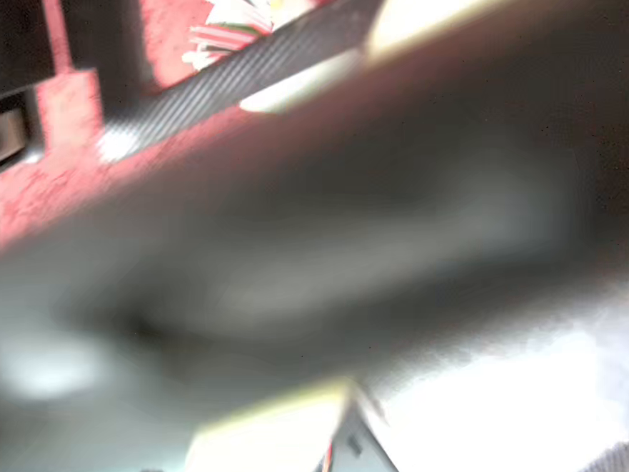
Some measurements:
In three-dimensional space, how far apart are the spot at pixel (418, 442) and the spot at pixel (553, 428), in cm? approx. 8.8 centimetres
Estimate the camera's range to the spot at pixel (615, 424). [cm] approx. 35.5 centimetres
Looking at this photo, what's the depth of the spot at pixel (418, 442), in cm? approx. 41.0 centimetres
